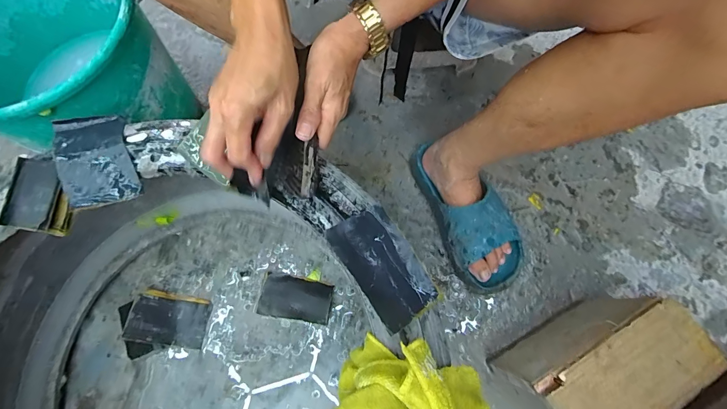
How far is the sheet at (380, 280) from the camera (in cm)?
33.7
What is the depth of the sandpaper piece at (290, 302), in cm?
55.9
